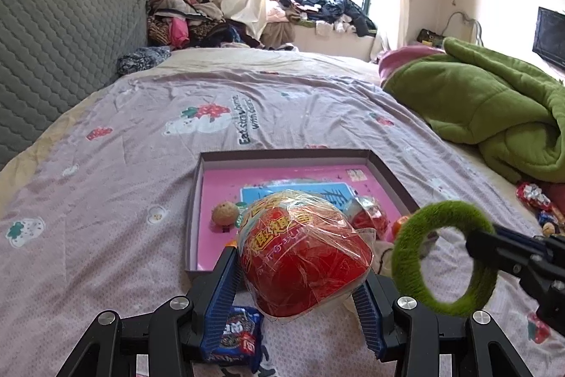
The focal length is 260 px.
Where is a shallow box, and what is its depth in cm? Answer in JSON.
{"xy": [192, 217], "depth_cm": 30.2}
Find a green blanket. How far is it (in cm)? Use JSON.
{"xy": [506, 120], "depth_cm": 52.0}
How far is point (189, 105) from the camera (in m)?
0.596
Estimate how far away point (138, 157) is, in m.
0.404
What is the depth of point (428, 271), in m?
0.287
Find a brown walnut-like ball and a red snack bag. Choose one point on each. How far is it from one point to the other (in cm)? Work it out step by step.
Brown walnut-like ball: at (223, 213), depth ≈ 30.5 cm
Red snack bag: at (302, 255), depth ≈ 8.9 cm
Difference in the image plane ≈ 9.0 cm
Depth difference = 30.5 - 8.9 = 21.6 cm
Straight-line distance = √(difference in the image plane² + depth difference²) = √(9.0² + 21.6²) = 23.4 cm
